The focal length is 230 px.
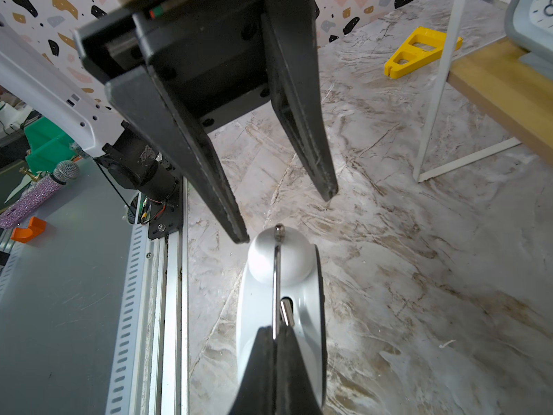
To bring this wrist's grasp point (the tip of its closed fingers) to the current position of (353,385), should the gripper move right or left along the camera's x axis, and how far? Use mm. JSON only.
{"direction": "right", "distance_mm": 82}

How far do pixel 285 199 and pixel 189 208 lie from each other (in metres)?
0.199

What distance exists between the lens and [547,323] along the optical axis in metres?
0.226

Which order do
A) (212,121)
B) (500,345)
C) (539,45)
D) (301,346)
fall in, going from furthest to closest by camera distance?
(500,345) → (539,45) → (212,121) → (301,346)

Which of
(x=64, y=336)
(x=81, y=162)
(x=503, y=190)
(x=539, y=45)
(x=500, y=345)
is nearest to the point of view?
(x=539, y=45)

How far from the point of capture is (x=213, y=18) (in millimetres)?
90

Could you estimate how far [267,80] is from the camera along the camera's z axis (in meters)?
0.134

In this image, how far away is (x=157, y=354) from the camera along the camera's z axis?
33.4 centimetres

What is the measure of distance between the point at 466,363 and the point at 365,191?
0.217 m

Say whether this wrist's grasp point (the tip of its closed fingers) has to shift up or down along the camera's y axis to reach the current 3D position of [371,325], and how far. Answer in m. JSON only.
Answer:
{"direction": "down", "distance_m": 0.078}

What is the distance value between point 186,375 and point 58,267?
40.3 cm

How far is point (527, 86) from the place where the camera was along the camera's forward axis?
176 millimetres

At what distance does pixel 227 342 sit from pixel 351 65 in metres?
0.558

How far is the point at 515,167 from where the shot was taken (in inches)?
11.98

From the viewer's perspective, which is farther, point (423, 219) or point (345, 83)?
point (345, 83)

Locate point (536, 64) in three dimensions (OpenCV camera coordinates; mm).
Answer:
(201, -103, 179)

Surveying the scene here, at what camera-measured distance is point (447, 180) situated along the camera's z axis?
0.325m

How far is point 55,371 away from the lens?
0.373 metres

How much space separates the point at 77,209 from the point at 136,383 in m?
0.457

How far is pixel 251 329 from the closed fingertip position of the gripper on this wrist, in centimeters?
2.4

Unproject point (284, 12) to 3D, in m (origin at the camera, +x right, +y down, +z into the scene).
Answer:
(0.003, -0.071, 0.091)

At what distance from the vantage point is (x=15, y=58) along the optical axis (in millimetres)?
272

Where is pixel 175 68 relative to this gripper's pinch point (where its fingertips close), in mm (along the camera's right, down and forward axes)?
(-43, -105, 3)

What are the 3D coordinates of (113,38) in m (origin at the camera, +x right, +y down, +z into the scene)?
(-0.065, -0.063, 0.092)

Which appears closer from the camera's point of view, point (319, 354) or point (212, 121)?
point (319, 354)

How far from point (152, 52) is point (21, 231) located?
75.8 centimetres

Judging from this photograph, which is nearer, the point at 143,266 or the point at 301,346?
the point at 301,346
